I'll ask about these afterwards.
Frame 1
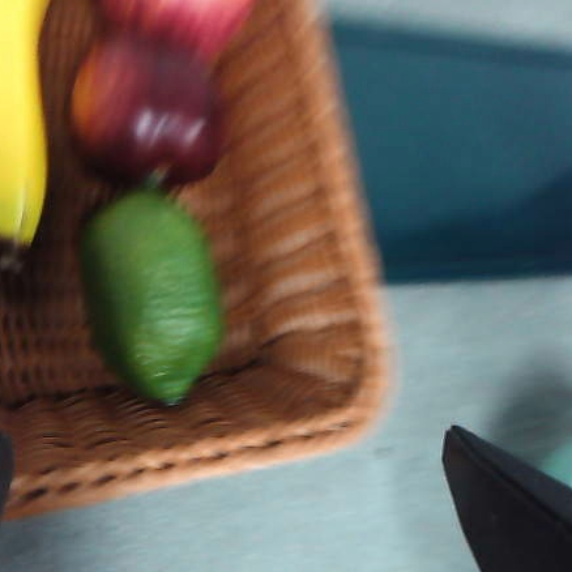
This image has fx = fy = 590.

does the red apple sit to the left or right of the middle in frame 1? Left
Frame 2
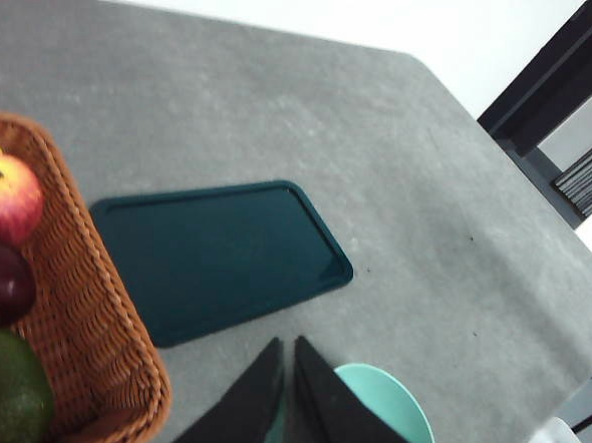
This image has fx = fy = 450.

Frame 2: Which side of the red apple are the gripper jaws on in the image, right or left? Right
